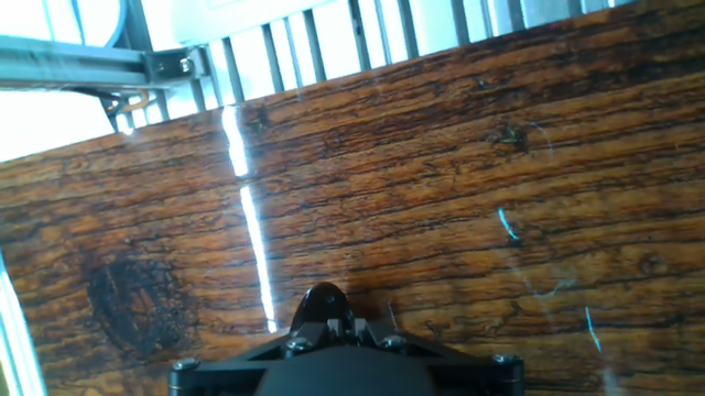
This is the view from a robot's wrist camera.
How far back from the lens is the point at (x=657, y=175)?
approximately 13.9 inches
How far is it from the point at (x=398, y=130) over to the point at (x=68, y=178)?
approximately 13.4 inches
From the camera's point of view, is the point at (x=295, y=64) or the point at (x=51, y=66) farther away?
the point at (x=295, y=64)
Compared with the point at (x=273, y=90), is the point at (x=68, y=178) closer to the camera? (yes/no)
no
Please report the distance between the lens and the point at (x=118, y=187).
approximately 19.2 inches
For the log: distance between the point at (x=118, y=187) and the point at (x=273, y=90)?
approximately 7.5 inches
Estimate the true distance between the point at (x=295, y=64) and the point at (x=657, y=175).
approximately 11.3 inches
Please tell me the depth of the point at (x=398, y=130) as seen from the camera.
approximately 15.8 inches
